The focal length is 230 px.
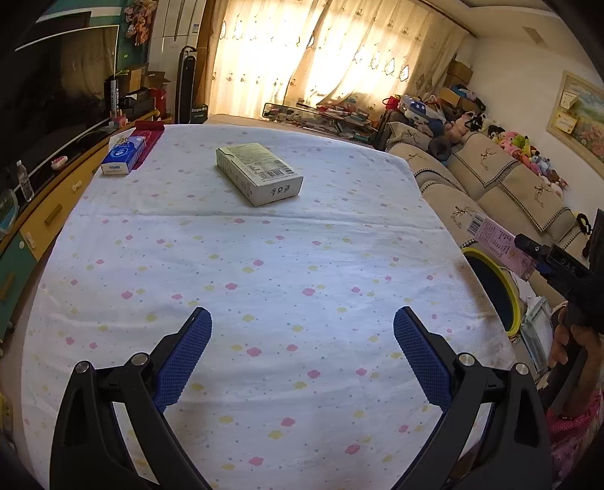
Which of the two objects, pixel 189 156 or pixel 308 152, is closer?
pixel 189 156

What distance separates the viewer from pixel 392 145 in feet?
6.28

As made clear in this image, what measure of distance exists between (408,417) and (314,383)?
92 millimetres

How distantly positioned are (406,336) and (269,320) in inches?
4.56

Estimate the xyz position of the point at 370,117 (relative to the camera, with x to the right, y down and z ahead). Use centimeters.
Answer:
(85.2, -158.6, 239.7)

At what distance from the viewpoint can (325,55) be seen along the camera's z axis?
1946mm

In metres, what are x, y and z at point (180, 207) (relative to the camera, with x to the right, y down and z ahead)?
(-0.140, -0.048, 0.245)

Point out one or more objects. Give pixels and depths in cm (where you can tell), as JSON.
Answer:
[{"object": "carton box", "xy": [261, 173], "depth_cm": 27.5}, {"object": "sofa", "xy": [502, 177]}, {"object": "cabinet", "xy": [42, 215]}, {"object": "tissue pack", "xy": [125, 156], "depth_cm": 25.4}]

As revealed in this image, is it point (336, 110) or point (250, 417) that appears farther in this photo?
point (336, 110)

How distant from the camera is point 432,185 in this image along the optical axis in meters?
1.34

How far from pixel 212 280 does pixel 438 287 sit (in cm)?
26.6

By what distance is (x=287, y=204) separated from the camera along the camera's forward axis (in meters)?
0.29

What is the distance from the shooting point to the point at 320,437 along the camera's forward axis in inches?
4.91

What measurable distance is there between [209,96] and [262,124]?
88.9cm

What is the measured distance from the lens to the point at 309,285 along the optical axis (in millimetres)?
218

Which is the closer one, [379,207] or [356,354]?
[356,354]

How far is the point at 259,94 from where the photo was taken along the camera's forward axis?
2259mm

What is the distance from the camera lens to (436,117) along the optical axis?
1.80m
